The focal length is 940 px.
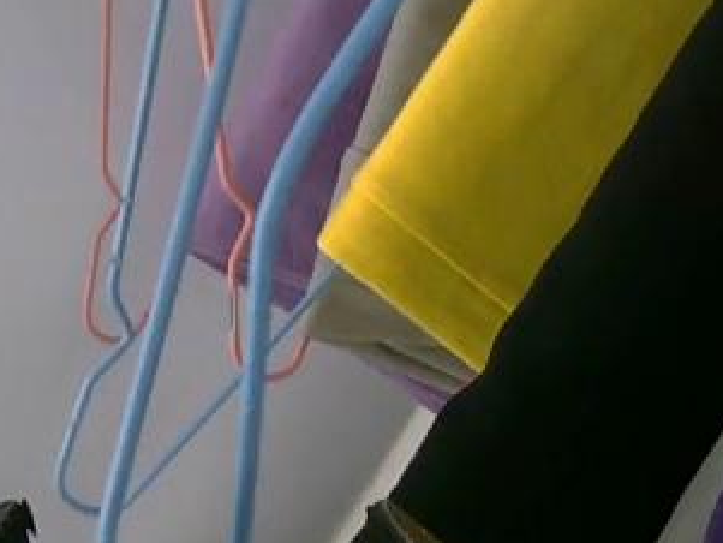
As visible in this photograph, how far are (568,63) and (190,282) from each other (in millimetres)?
421

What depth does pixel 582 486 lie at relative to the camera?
0.24 meters

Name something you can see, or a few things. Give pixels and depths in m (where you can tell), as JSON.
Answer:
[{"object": "yellow garment", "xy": [577, 63], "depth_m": 0.347}, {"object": "black trousers", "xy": [697, 231], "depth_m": 0.252}, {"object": "blue hanger", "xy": [253, 351]}]

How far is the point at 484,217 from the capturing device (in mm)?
352

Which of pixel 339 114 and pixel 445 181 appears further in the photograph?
pixel 339 114

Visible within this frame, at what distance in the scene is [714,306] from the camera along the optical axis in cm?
25.2

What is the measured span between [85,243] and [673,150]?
499mm

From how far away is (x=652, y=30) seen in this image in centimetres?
35.1

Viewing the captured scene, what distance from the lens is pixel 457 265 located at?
354 millimetres

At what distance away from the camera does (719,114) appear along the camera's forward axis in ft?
0.84

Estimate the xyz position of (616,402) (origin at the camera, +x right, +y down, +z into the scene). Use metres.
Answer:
(0.062, 0.033, 0.241)

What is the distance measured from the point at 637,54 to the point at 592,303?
143 millimetres

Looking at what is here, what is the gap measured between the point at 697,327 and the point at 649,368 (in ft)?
0.06

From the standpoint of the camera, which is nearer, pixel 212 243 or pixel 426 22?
pixel 426 22

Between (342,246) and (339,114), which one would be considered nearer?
(342,246)

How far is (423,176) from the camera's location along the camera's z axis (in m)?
0.34

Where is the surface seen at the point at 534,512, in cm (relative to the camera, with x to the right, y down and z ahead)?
(4.2, 5.9, 23.2)

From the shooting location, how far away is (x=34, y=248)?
65.6 cm
